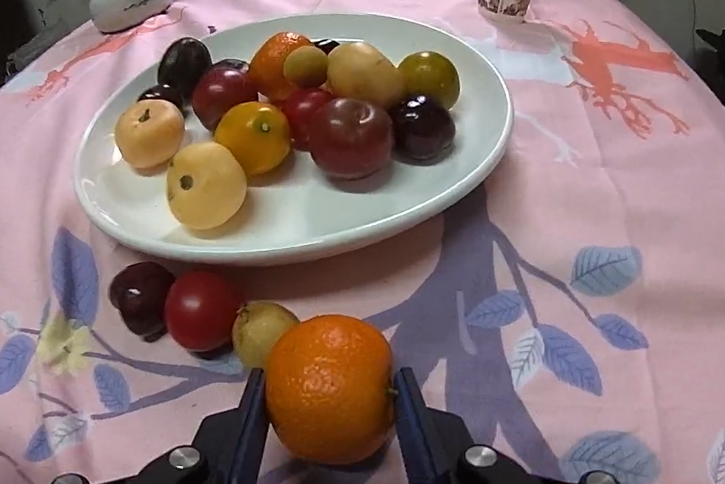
the brownish-red tomato-like fruit at (352, 140) grasp width: 3.8 cm
depth at the brownish-red tomato-like fruit at (352, 140): 17.0 cm
distance between the brownish-red tomato-like fruit at (352, 140) and the small red tomato at (201, 308): 9.4 cm
